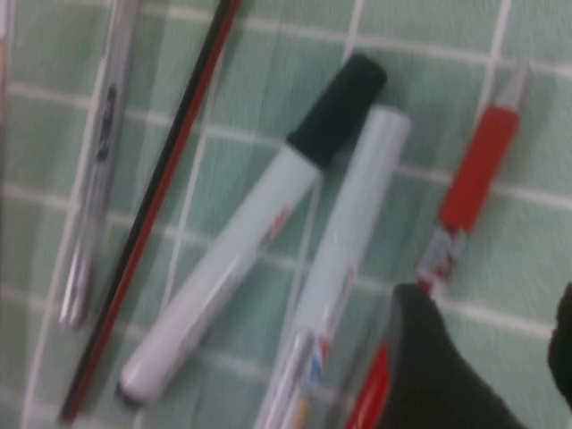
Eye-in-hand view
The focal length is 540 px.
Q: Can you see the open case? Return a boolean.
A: false
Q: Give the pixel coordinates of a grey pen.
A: (99,152)
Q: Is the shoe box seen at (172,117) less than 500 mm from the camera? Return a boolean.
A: I don't see the shoe box anywhere in the frame.
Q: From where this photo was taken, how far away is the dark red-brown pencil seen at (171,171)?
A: 209 mm
